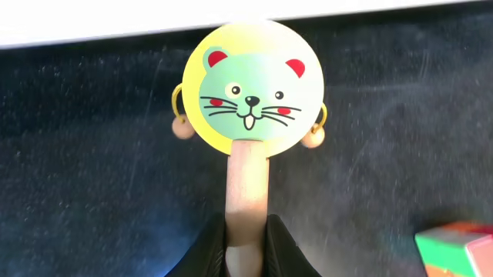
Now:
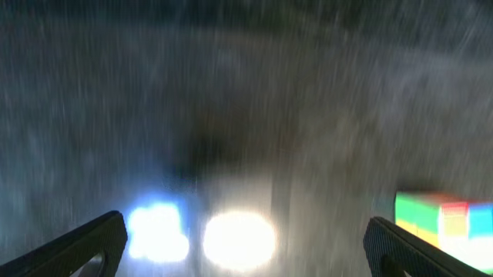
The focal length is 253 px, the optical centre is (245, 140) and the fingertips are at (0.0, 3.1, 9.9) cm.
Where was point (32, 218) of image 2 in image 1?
out of view
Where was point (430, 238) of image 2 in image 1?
out of view
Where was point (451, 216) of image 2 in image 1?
[482, 254]
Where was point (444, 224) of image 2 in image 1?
[479, 266]
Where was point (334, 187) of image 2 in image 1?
[346, 242]
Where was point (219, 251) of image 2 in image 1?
out of view
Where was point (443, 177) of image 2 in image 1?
[456, 202]
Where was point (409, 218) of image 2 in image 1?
[439, 264]
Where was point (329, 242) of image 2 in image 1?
out of view
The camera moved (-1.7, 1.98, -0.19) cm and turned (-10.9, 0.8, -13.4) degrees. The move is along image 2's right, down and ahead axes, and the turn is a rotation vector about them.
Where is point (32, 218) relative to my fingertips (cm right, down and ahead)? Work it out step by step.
Same point in image 1: out of view, so can't triangulate
Depth ≈ 19.7 cm
Right of the camera = (x - centre x) * depth / focal length = (32 - 245) * 19.7 / 253 = -16.6 cm
Down from the camera = (y - centre y) * depth / focal length = (218 - 140) * 19.7 / 253 = 6.1 cm
Offset = (right, down, depth) - fingertips = (-16.6, 6.1, 19.7) - (0.0, 3.1, 9.9) = (-16.6, 3.0, 9.8) cm
Between the fingers? no
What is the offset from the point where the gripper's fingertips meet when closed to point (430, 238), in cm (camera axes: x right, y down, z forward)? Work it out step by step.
Same point in image 1: out of view, so can't triangulate
Depth ≈ 20.8 cm
Right of the camera ≈ 15.4 cm
Down from the camera ≈ 8.1 cm
Offset = (right, down, depth) - fingertips = (15.4, 8.1, 20.8) - (0.0, 3.1, 9.9) = (15.4, 5.0, 10.9) cm
Between the fingers? no
